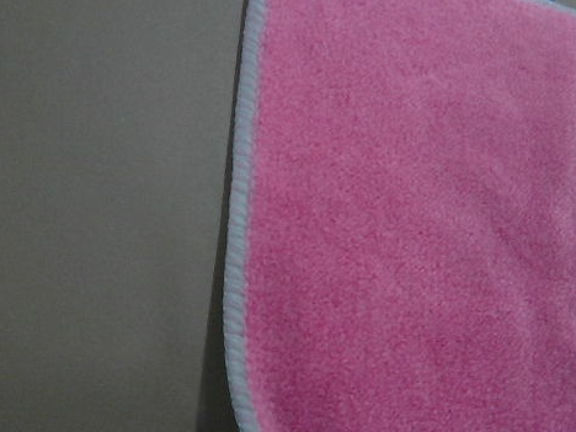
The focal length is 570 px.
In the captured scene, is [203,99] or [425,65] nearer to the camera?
[203,99]

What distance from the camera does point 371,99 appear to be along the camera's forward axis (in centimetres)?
21.5

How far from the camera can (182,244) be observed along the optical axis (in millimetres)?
179

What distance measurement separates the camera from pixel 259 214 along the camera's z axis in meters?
0.19

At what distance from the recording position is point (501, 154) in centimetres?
22.9

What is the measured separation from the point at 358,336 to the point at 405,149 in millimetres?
73

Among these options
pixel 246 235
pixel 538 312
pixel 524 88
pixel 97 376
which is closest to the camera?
pixel 97 376

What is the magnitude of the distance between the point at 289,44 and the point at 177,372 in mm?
120

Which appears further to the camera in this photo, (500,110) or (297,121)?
(500,110)

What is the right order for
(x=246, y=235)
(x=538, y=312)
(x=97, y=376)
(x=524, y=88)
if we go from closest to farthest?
(x=97, y=376), (x=246, y=235), (x=538, y=312), (x=524, y=88)

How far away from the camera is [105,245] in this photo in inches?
6.74

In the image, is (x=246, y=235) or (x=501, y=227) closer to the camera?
(x=246, y=235)

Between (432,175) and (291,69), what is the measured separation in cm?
6.6

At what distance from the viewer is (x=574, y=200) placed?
0.24 metres

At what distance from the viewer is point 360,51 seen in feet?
0.72

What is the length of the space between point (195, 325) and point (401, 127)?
0.350 ft

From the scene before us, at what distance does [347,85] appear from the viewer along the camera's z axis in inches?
8.39

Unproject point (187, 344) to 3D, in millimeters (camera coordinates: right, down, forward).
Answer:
(-31, 39, 173)

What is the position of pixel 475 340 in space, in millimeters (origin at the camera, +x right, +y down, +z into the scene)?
(68, 45, 207)

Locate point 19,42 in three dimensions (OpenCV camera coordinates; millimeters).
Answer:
(-82, -53, 175)

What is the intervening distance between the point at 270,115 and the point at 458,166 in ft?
0.25

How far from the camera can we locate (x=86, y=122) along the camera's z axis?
0.581 feet
